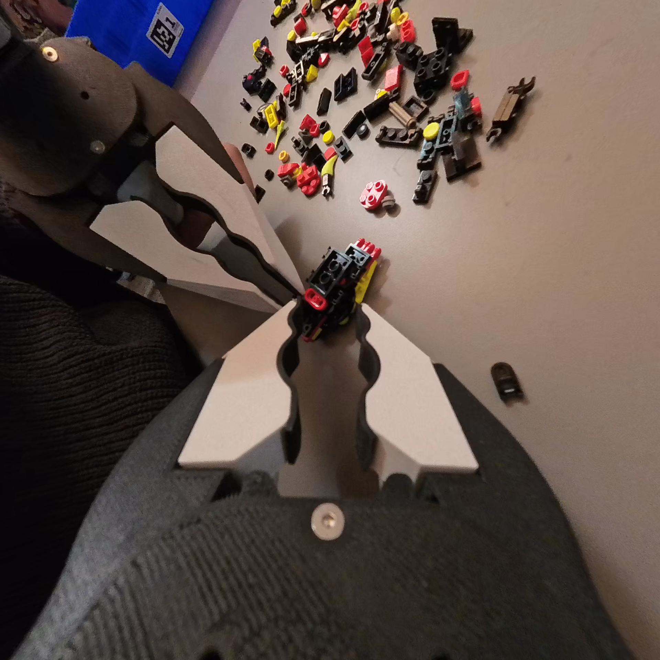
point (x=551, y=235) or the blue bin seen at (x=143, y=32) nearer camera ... Point (x=551, y=235)
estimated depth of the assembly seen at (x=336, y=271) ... 15.0 centimeters
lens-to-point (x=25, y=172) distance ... 12.1 centimeters
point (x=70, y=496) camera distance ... 15.1 centimeters
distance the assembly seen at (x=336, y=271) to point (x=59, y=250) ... 28.4 centimeters
